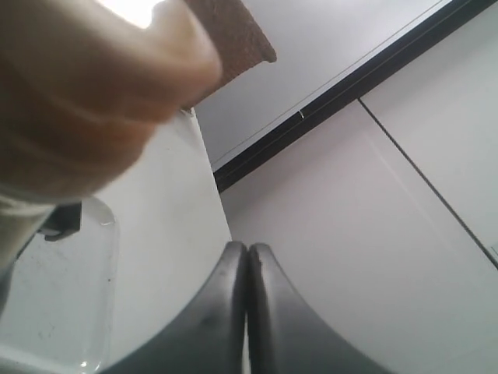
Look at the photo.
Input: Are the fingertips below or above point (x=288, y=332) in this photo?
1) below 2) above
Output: 2
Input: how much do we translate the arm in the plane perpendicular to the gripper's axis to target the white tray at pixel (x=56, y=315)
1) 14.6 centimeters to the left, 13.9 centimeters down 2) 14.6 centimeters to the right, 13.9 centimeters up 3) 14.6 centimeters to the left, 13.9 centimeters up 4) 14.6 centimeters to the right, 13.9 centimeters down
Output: 1
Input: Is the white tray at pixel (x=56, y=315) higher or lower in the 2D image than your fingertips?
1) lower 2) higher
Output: 1
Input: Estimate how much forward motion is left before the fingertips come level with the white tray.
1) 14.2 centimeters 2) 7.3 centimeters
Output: 1
